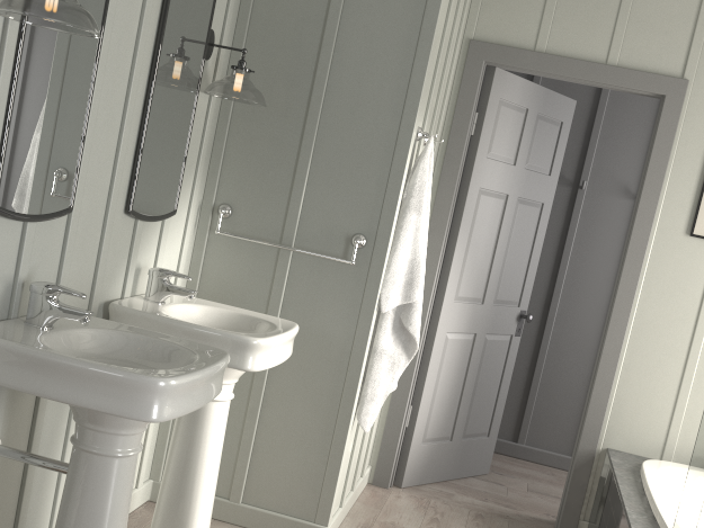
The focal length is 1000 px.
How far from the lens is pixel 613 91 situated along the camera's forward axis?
19.3 ft

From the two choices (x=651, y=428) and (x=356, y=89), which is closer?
(x=356, y=89)

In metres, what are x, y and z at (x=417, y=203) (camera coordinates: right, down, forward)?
(0.25, -0.23, 3.87)

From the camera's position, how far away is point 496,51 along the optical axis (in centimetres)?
468

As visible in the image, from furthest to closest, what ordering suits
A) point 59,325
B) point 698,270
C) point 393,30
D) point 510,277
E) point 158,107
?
point 510,277 → point 698,270 → point 393,30 → point 158,107 → point 59,325

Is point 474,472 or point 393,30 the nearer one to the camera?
point 393,30

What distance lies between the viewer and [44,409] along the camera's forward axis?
115 inches

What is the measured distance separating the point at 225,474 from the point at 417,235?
1.22m

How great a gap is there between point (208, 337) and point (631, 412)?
7.85ft

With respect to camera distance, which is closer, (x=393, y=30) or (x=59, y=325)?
(x=59, y=325)

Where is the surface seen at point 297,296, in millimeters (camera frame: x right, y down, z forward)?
(-210, 128, 3873)

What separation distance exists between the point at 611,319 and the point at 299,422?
5.37ft

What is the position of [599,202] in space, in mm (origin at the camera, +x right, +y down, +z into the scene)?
(1465, -364, 5912)

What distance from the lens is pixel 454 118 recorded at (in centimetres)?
473

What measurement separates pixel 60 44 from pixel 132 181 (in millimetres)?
702

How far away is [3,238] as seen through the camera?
2512mm

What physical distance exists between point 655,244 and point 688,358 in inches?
21.6

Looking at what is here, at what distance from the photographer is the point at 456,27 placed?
4401mm

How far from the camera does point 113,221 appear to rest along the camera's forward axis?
3.11m

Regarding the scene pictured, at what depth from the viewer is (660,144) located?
4559mm

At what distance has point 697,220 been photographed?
4551 mm

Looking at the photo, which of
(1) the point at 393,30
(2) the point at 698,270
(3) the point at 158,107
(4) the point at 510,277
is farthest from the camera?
(4) the point at 510,277

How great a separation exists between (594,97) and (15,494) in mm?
4200
